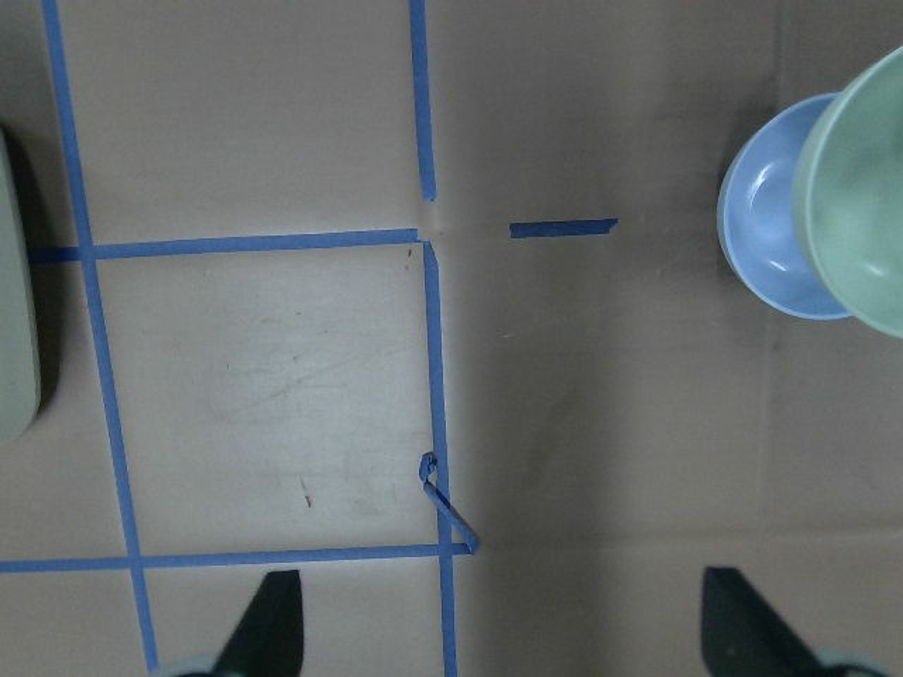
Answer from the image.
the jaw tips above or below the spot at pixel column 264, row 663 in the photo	above
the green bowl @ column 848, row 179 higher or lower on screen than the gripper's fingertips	higher
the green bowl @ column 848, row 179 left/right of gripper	right
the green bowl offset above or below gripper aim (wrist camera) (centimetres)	13 up
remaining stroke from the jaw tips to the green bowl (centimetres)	23
